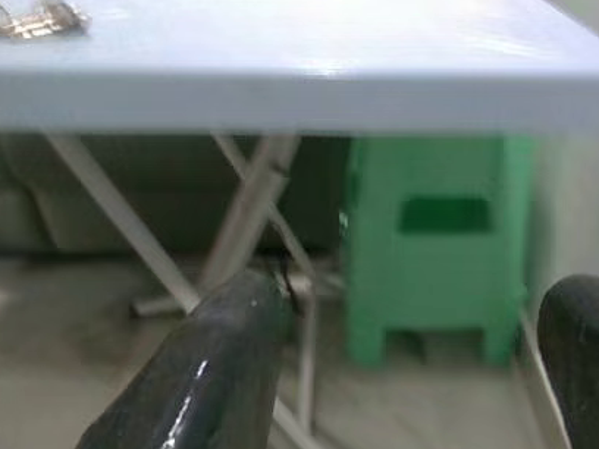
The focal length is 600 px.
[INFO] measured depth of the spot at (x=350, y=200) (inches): 41.6
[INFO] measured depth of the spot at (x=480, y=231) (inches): 39.6
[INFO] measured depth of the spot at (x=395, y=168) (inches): 37.2
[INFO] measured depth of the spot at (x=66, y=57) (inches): 15.8
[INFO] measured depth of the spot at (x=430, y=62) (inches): 15.4
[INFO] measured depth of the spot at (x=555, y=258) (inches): 38.2
